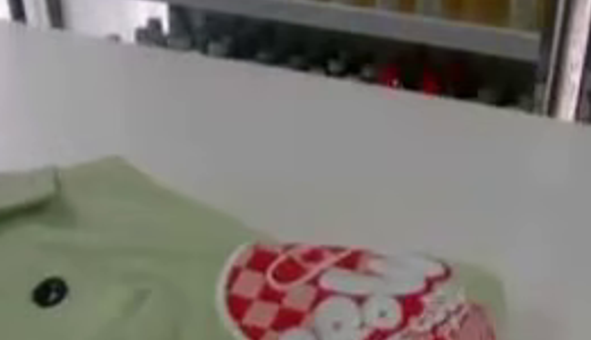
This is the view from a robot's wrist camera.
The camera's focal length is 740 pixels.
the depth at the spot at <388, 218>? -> Roughly 427 mm
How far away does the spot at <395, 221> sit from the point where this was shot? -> Roughly 424 mm
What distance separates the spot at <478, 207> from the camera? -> Roughly 435 mm
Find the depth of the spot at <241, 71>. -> Roughly 672 mm
